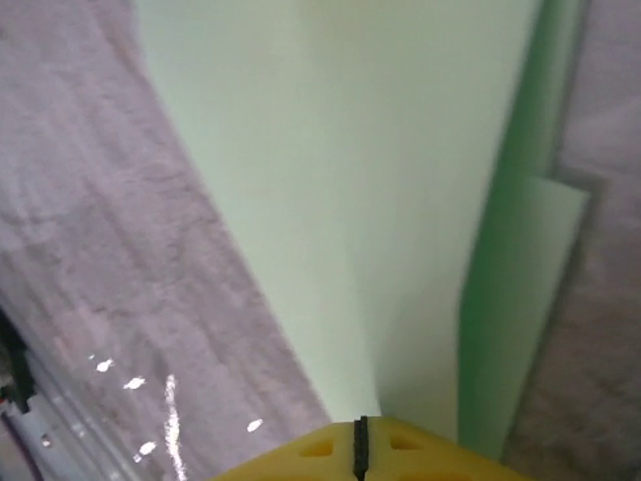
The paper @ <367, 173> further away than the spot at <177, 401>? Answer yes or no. No
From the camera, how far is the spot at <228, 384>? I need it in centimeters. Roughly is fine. 15 centimeters
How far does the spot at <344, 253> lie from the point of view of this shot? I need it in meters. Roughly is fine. 0.09 meters
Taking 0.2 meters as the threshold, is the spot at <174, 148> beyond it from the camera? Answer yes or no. No
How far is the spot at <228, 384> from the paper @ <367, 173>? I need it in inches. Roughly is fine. 3 inches
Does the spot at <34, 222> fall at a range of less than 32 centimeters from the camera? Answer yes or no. Yes
